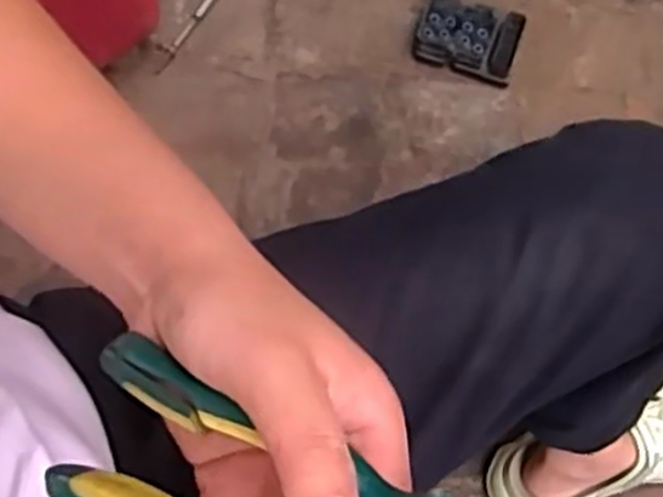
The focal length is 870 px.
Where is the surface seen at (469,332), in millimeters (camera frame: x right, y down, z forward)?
(73, 44, 453)

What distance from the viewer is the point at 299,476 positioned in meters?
0.237

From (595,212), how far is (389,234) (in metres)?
0.115

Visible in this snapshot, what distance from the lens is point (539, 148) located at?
0.491 meters

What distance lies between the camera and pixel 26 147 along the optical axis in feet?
1.042

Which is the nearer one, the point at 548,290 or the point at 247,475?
the point at 247,475

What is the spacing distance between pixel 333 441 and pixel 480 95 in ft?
2.759

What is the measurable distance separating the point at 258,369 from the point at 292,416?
0.68 inches

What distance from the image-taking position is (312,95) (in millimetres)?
1058

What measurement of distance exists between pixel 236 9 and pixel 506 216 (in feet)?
2.387

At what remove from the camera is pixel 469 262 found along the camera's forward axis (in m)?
0.457

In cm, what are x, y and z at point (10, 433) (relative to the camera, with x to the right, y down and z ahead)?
(-13.8, 8.1, 39.0)

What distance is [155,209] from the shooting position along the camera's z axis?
300 millimetres

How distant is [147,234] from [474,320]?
210 mm

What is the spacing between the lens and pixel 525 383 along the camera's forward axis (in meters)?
0.452

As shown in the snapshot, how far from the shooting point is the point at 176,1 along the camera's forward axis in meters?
1.109

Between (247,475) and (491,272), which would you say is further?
(491,272)

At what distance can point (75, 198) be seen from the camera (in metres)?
0.313

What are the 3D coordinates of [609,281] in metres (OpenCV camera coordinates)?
(0.145, 0.017, 0.443)

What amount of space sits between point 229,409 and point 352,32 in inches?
34.30
